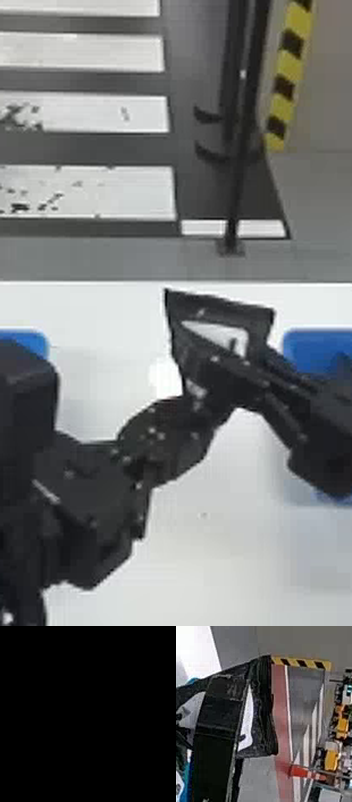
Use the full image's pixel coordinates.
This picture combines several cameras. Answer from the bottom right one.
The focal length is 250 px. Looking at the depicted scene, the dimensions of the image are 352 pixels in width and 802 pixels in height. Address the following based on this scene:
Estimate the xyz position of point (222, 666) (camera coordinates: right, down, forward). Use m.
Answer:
(-0.364, -0.411, 2.128)

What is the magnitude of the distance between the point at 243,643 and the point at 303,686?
2.710m

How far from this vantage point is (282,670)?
3.636m

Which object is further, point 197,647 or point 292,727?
point 292,727

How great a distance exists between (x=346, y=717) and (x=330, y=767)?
5.635 feet

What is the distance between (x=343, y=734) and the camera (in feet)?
26.074

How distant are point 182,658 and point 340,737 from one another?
7.914 m

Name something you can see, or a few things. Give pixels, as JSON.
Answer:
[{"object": "packet", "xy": [262, 716]}]

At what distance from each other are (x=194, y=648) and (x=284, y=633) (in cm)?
205.3

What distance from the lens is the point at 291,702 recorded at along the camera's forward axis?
4.291 m

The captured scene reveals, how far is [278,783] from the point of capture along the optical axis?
4.536 metres

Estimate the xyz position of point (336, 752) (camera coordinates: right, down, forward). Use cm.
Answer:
(222.3, 119.3, 759.7)

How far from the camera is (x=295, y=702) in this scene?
179.11 inches

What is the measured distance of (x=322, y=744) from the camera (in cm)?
778.2

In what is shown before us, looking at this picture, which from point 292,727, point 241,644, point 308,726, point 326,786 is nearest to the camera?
point 241,644

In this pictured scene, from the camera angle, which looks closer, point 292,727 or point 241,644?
point 241,644

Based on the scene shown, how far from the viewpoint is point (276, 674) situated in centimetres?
341.9

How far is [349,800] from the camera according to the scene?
7.231m
